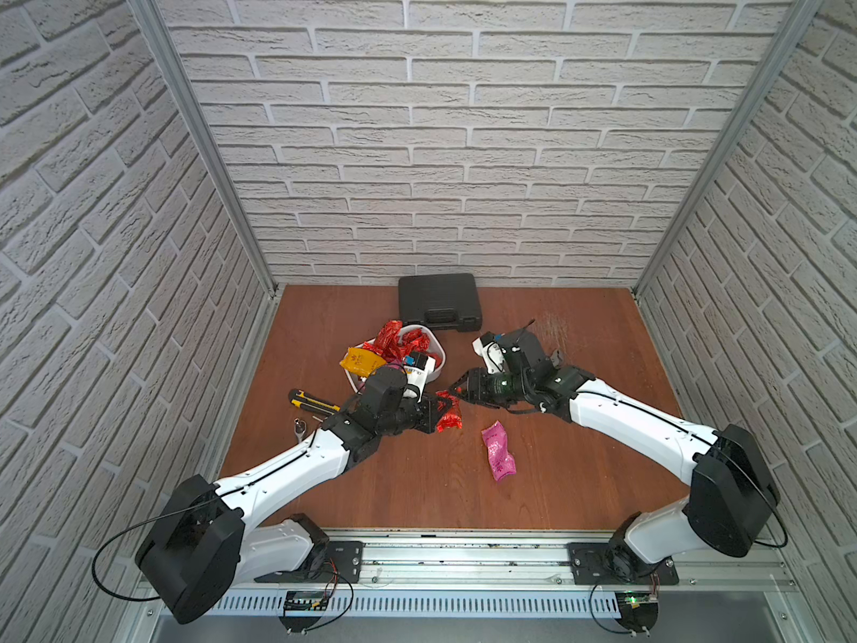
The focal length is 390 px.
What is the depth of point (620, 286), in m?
1.259
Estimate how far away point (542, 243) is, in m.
1.153
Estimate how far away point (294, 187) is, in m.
1.010
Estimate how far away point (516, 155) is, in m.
0.943
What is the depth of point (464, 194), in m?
1.028
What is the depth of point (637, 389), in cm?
100.8
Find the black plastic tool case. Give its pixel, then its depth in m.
(429, 301), 1.177 m
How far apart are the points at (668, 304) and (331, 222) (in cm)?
99.8
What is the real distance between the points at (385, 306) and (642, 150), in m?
0.782
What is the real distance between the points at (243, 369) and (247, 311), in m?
0.174
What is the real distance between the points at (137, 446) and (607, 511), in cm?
93.8
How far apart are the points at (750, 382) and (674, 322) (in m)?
0.298
